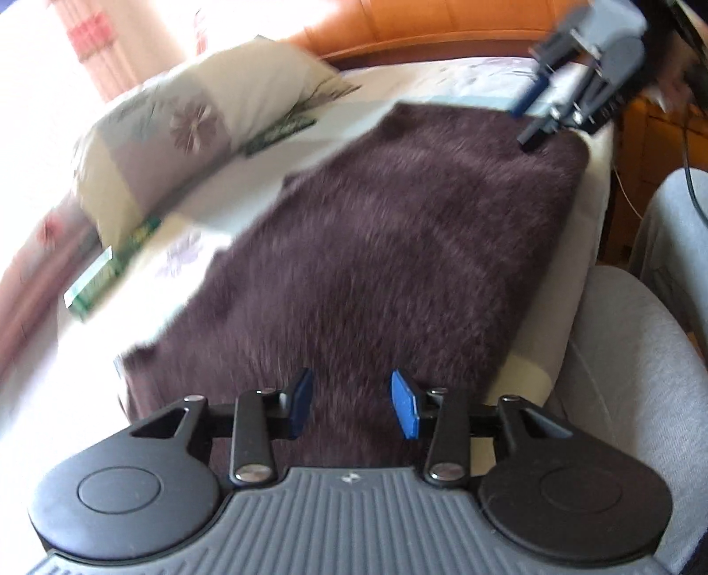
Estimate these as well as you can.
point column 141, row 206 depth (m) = 0.52
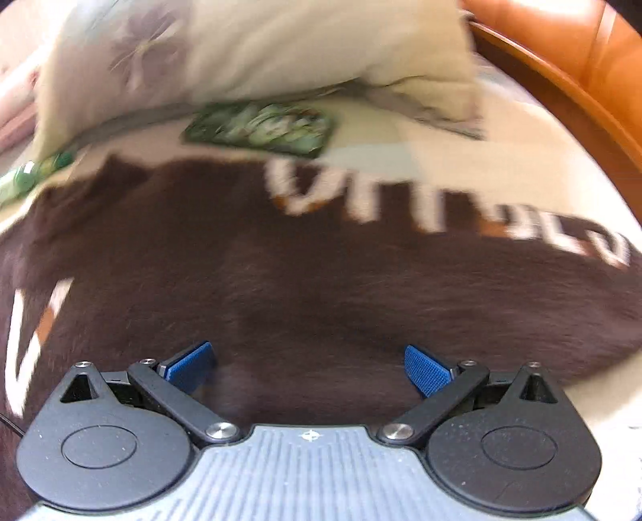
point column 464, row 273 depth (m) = 0.16
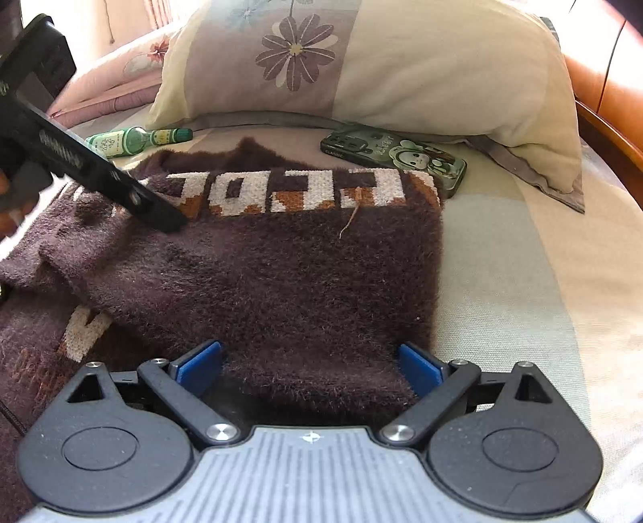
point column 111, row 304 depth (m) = 0.15
